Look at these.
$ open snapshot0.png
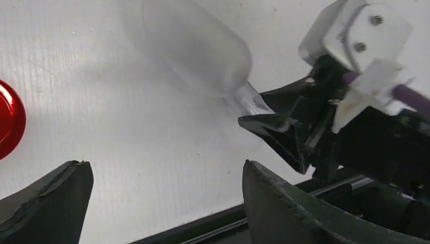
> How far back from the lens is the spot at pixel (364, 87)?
7.9 inches
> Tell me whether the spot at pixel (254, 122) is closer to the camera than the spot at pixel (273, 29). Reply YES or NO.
YES
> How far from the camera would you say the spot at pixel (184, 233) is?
14.6 inches
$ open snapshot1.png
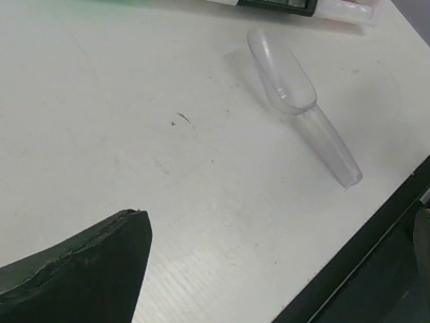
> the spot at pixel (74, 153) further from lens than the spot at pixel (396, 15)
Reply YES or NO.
NO
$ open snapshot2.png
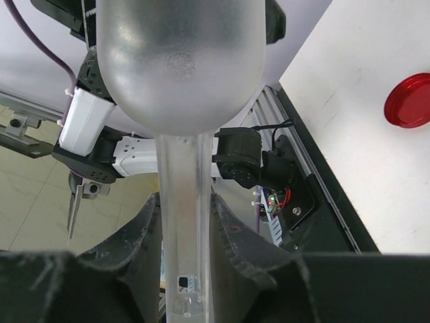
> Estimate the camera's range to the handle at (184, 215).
5.1 inches
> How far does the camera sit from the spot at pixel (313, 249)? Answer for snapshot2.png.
17.0 inches
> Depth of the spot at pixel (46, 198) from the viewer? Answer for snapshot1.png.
17.7 inches
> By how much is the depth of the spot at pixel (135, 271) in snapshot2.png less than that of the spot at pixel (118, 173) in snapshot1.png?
16.6 inches
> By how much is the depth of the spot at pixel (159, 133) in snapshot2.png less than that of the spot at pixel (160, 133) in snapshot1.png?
16.1 inches
